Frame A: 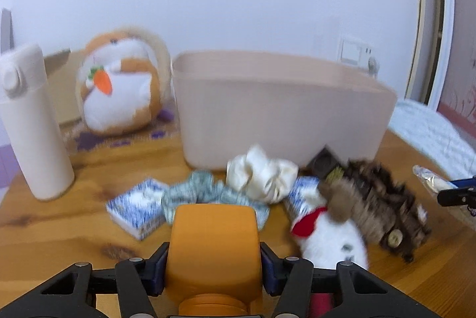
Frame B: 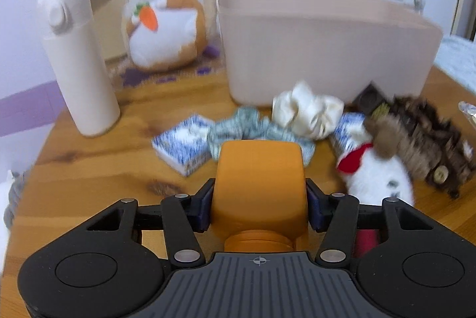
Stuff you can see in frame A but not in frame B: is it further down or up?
up
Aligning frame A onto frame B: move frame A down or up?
up
